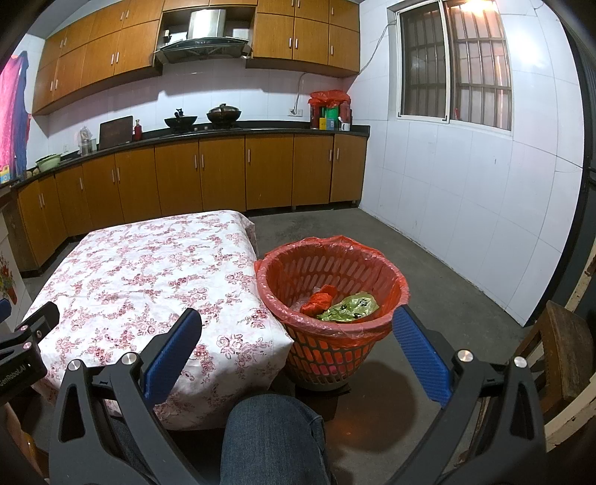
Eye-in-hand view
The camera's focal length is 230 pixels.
Need to know the nearer one: pixel (284, 163) or pixel (413, 134).
Answer: pixel (413, 134)
Need to know the nearer one: pixel (368, 434) or pixel (341, 100).
Answer: pixel (368, 434)
Need to know the nearer one: pixel (402, 222) or pixel (330, 93).
Answer: pixel (402, 222)
Can you tell if pixel (329, 210) is more than 3 m away from the camera? Yes or no?
Answer: no
